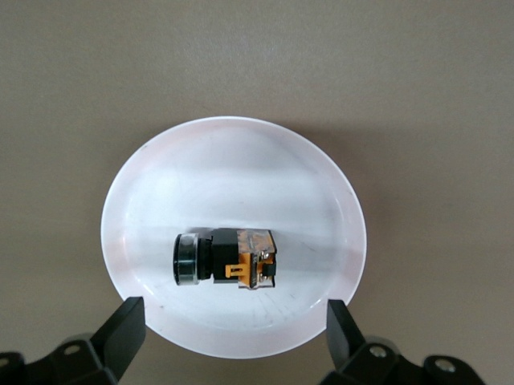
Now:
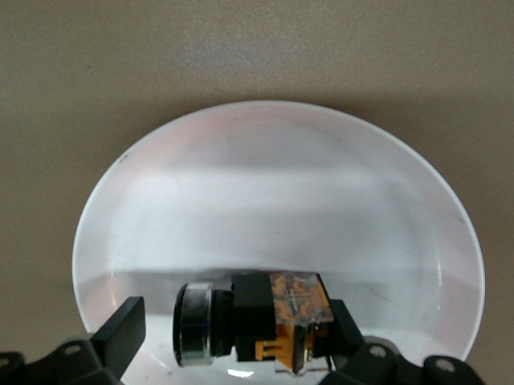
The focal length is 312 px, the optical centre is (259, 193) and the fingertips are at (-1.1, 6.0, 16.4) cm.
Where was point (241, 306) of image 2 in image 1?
[217, 244]
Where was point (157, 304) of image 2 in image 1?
[156, 253]
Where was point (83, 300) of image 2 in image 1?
[106, 246]
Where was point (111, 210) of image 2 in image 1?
[129, 184]
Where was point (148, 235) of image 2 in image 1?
[152, 203]
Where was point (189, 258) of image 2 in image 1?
[180, 220]
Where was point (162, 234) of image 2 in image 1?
[162, 202]
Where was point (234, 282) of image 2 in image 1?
[212, 234]
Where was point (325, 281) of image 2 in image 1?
[273, 233]
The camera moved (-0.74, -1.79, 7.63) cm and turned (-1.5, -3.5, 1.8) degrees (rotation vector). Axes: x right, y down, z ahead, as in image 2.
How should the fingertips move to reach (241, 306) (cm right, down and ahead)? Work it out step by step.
In image 1: (217, 244)
Lens distortion: small
Without the rotation = (217, 244) rotated by (1.5, 3.5, -1.8) degrees = (238, 236)
Shift in y = 236 - 306 = -70 px
Pixels from centre = 236 - 193 = 43 px
Depth = (focal length · move down - pixels from centre · move ahead) / shift = (312 · (-1.79) - 43 · 7.63) / (-70) = (-558.48 - 328.09) / (-70) = -886.57 / (-70) = 12.7 cm
Right of the camera = (x - centre x) · depth / focal length = (241 - 259) · 12.7 / 312 = -0.7 cm
Down from the camera = (y - centre y) · depth / focal length = (306 - 193) · 12.7 / 312 = 4.6 cm
Offset = (right, down, depth) - fingertips = (-0.7, 4.6, 12.7) - (-1.1, 6.0, 16.4) = (0.4, -1.4, -3.7) cm
Between the fingers? maybe
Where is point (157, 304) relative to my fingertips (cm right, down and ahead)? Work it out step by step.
In image 1: (156, 253)
Lens distortion: small
Without the rotation = (156, 253) rotated by (1.5, 3.5, -1.8) degrees = (179, 246)
Shift in y = 246 - 304 = -58 px
Pixels from centre = 246 - 193 = 53 px
Depth = (focal length · move down - pixels from centre · move ahead) / shift = (312 · (-1.79) - 53 · 7.63) / (-58) = (-558.48 - 404.39) / (-58) = -962.87 / (-58) = 16.6 cm
Right of the camera = (x - centre x) · depth / focal length = (157 - 259) · 16.6 / 312 = -5.4 cm
Down from the camera = (y - centre y) · depth / focal length = (304 - 193) · 16.6 / 312 = 5.9 cm
Offset = (right, down, depth) - fingertips = (-5.4, 5.9, 16.6) - (-1.1, 6.0, 16.4) = (-4.3, -0.1, 0.2) cm
Between the fingers? maybe
